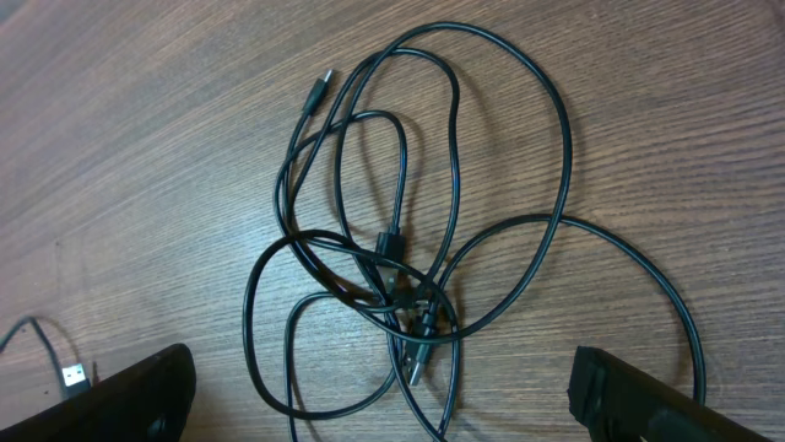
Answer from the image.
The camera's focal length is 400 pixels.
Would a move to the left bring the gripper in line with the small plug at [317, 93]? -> Yes
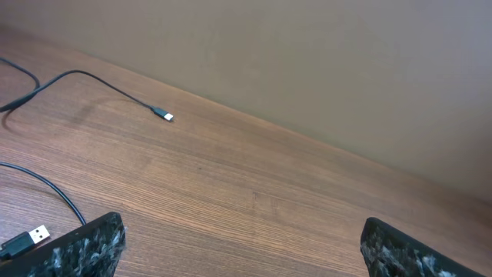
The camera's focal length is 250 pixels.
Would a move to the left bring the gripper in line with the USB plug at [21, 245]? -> Yes
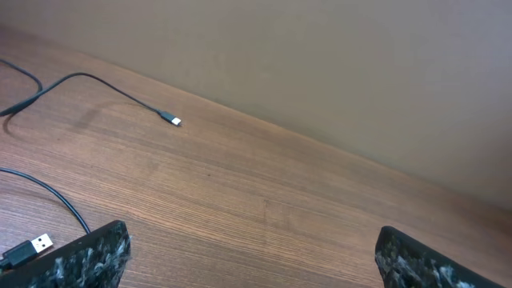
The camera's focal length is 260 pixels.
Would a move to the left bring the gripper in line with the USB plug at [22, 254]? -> Yes
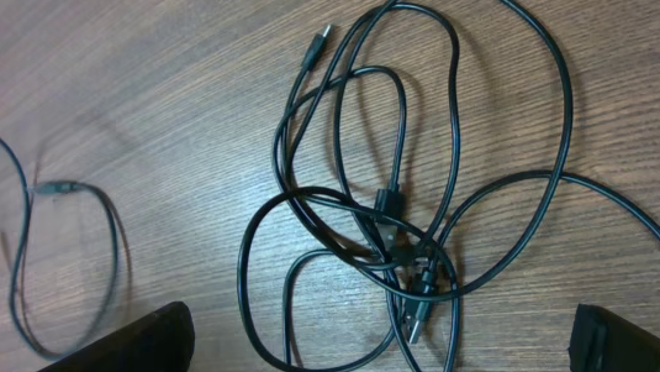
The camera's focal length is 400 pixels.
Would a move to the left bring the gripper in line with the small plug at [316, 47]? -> Yes
